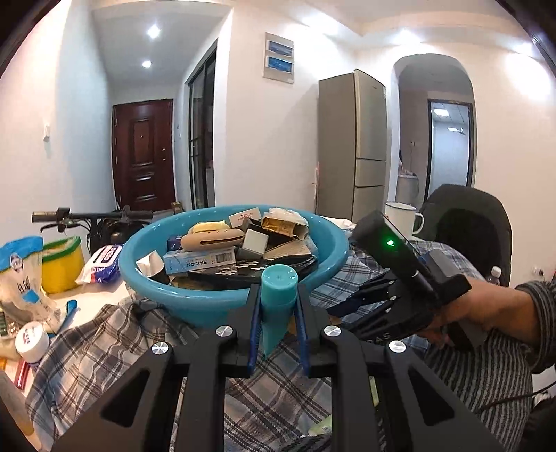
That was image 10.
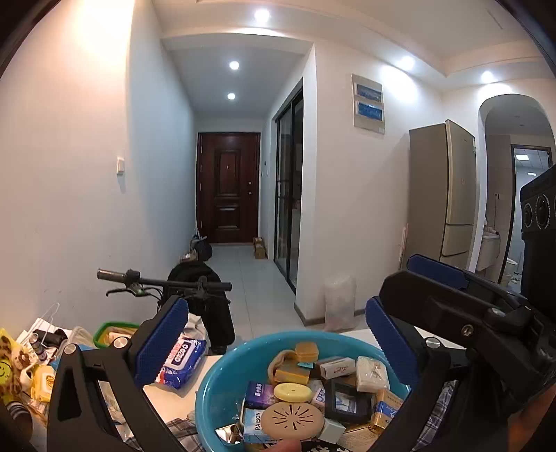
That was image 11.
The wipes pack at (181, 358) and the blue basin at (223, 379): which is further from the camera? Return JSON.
{"answer": "wipes pack"}

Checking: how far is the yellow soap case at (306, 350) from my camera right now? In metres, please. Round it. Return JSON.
{"answer_m": 0.4}

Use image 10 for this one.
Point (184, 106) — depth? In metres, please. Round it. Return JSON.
{"answer_m": 2.5}

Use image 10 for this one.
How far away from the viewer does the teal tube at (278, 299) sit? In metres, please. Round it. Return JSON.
{"answer_m": 0.1}

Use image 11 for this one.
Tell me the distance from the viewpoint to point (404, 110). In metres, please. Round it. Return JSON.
{"answer_m": 1.5}

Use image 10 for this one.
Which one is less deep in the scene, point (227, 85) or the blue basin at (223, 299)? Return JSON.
{"answer": "blue basin at (223, 299)"}

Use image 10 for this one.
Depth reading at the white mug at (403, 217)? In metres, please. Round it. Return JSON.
{"answer_m": 0.5}

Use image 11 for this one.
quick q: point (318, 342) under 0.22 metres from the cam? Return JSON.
{"answer": false}

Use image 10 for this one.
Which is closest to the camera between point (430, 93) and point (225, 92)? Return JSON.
{"answer": "point (225, 92)"}

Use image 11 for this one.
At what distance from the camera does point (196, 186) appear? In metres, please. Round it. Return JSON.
{"answer_m": 3.7}

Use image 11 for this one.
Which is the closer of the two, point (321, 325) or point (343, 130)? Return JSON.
{"answer": "point (343, 130)"}

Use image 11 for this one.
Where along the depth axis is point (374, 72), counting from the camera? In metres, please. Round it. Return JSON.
{"answer_m": 1.3}

